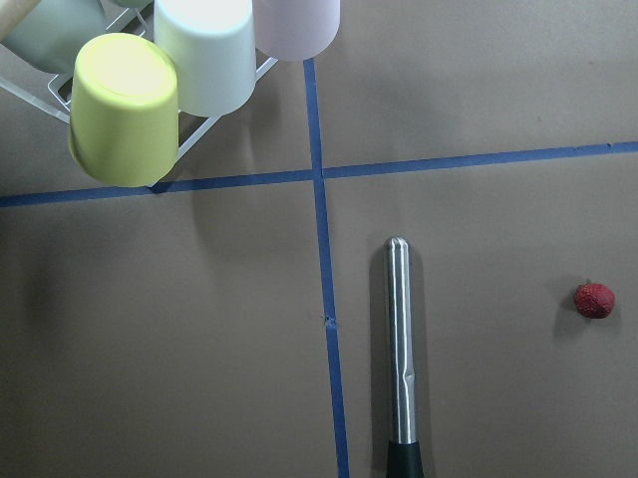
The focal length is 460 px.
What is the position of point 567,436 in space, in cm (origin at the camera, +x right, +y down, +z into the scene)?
(21.6, 17.0, 40.2)

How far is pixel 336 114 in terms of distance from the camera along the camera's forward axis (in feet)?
1.39

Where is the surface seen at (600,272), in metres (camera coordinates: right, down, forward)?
(0.249, 0.027, 0.410)

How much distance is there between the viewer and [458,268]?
0.41 metres

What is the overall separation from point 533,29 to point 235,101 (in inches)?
11.38

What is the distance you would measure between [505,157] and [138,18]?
1.179 feet

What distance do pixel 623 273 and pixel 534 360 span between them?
0.366 ft

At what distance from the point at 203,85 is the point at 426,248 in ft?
0.76

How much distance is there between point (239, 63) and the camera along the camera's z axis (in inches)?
11.97

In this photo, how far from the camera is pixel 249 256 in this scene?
417 mm

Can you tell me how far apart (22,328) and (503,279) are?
43.3 centimetres

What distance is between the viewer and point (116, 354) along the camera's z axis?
1.355 feet

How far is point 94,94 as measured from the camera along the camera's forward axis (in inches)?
10.44

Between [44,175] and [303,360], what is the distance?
291mm

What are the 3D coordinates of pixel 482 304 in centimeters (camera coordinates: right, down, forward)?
(14.5, 5.5, 41.1)

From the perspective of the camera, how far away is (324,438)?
1.331 feet

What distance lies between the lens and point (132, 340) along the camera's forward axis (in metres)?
0.41

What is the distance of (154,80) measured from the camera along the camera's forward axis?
27.7 cm
